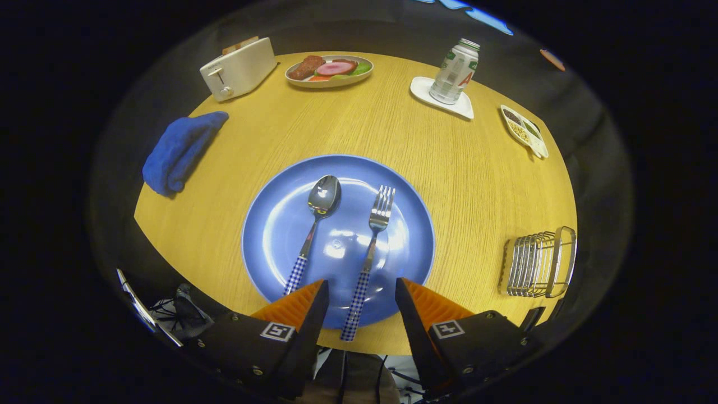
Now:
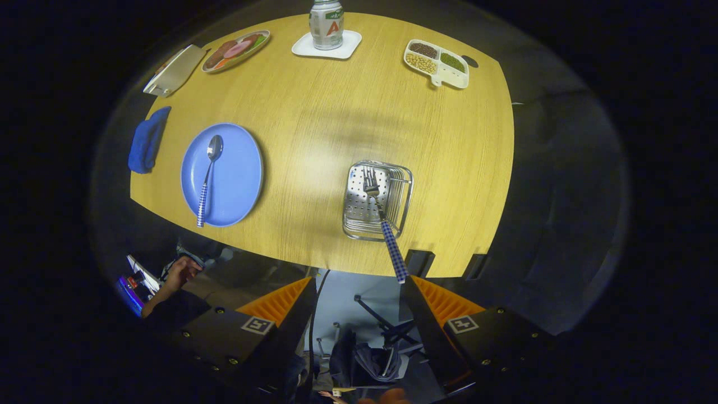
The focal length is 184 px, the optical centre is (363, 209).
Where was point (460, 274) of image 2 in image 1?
hidden
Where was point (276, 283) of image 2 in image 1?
hidden
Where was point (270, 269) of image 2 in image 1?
hidden
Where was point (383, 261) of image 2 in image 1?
hidden
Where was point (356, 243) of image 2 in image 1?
hidden
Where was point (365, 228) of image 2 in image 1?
hidden
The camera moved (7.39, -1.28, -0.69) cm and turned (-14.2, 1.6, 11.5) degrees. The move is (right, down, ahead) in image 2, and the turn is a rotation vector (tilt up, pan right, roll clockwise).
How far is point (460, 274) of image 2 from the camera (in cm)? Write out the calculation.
In image 1: hidden, so can't triangulate
Estimated depth: about 37.0 cm
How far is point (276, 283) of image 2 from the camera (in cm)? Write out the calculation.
In image 1: hidden, so can't triangulate
Estimated depth: about 41.2 cm
